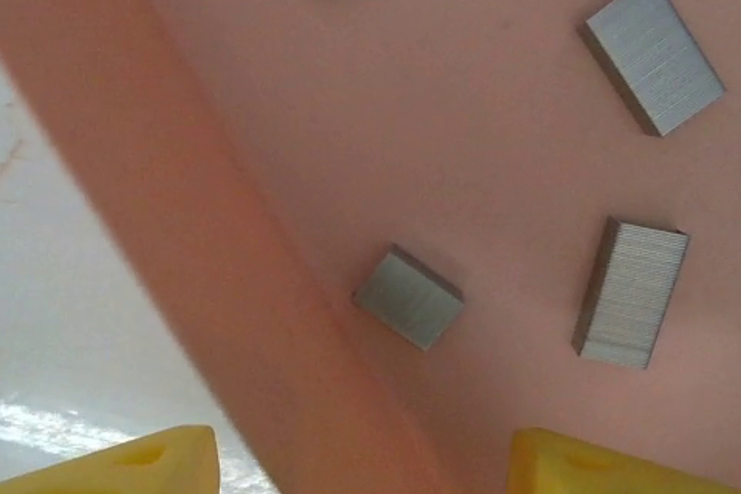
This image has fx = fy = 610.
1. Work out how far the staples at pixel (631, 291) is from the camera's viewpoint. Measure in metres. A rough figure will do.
0.11 metres.
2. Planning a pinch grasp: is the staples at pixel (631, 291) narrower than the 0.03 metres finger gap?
Yes.
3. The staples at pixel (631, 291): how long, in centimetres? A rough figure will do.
3 centimetres.
